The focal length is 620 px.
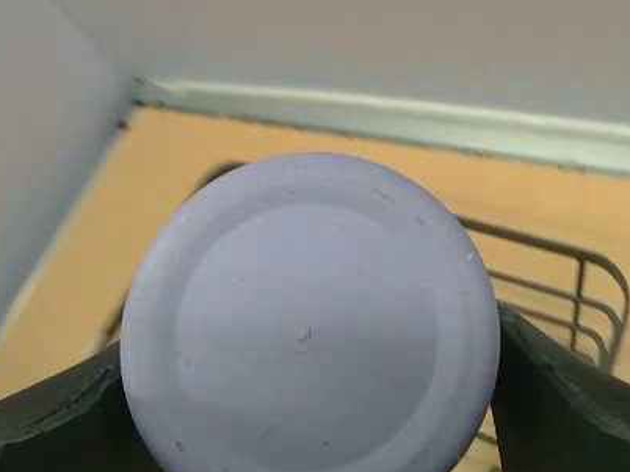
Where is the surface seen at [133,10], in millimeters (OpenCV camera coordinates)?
(-155, -195, 547)

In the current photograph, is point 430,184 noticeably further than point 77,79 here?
No

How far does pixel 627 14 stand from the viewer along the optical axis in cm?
31.7

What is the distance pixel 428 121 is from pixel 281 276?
1.316 ft

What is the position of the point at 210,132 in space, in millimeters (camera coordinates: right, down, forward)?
(-95, -95, 581)

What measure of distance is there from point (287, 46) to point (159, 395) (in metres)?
0.436

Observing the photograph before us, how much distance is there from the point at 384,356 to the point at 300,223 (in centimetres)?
2.6

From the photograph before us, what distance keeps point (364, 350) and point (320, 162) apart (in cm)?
3.3

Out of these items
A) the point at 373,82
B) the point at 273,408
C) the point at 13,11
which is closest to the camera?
the point at 273,408

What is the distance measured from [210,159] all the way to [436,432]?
1.616 ft

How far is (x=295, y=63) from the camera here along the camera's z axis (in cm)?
51.6

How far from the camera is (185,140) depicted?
23.28 inches

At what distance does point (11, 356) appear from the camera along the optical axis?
556 mm

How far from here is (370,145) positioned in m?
0.489

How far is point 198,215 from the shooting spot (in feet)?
0.349

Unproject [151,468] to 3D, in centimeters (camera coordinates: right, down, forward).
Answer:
(-3.0, 4.3, 11.7)

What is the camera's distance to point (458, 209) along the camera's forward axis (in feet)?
1.396

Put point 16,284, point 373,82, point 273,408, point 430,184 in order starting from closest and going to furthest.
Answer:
1. point 273,408
2. point 430,184
3. point 373,82
4. point 16,284

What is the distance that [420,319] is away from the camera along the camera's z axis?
3.86 inches

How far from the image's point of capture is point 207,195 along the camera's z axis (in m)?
0.108

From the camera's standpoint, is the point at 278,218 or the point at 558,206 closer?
the point at 278,218

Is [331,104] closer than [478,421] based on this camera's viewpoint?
No

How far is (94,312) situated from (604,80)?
1.412ft
